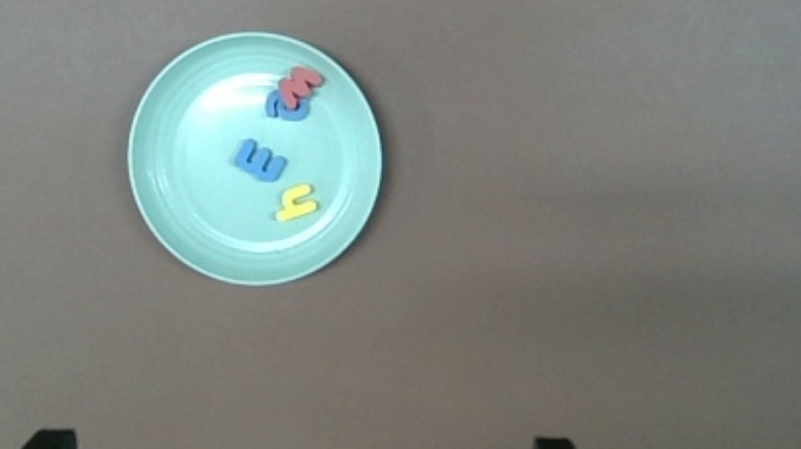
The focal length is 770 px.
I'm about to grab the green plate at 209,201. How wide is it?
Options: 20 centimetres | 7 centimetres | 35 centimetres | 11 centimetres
20 centimetres
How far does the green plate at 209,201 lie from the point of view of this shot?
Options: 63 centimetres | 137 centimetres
63 centimetres
